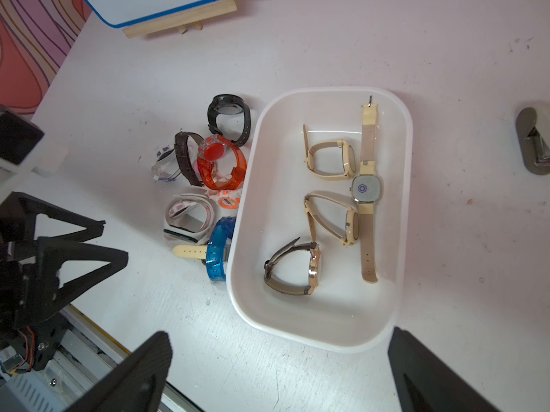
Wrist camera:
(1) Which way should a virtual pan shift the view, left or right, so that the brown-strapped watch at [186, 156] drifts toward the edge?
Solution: right
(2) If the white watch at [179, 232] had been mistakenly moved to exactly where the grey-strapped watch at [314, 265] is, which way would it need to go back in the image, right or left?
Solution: left
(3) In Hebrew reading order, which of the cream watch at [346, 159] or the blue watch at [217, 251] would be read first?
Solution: the cream watch
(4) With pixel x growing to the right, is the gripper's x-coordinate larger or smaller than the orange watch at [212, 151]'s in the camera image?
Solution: larger
